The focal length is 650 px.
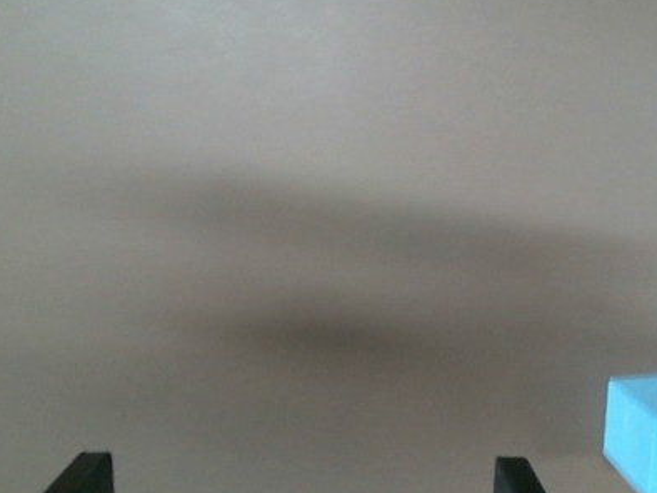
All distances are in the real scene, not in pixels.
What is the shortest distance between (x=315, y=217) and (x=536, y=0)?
0.20m

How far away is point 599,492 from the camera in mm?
498

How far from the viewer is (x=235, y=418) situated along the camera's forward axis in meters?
0.46

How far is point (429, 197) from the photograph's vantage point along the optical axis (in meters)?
0.43

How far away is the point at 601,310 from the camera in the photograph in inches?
18.13

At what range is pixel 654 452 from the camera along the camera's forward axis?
393 mm

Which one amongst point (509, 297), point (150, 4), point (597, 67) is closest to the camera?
point (150, 4)

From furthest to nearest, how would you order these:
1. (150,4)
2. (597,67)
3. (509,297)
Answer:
(509,297)
(597,67)
(150,4)

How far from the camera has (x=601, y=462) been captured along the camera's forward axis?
0.49 metres

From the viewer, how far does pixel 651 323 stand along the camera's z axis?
464mm

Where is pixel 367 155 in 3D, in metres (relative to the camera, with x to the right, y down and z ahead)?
(0.026, -0.059, 0.420)

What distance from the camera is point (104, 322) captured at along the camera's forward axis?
17.19 inches

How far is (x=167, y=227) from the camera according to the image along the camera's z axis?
42.3 centimetres

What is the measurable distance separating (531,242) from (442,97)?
0.12 m

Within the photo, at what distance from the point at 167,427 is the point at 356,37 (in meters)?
0.29

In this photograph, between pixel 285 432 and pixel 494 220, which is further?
pixel 285 432

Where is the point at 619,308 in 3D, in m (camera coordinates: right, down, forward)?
(0.210, 0.045, 0.461)

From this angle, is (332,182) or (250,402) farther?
(250,402)

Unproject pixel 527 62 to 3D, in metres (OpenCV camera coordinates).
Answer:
(0.130, -0.120, 0.412)

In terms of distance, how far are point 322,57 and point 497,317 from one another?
21.7 centimetres

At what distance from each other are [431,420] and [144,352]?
0.21 m

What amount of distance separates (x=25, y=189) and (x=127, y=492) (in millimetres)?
225

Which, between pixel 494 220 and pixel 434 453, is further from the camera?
pixel 434 453
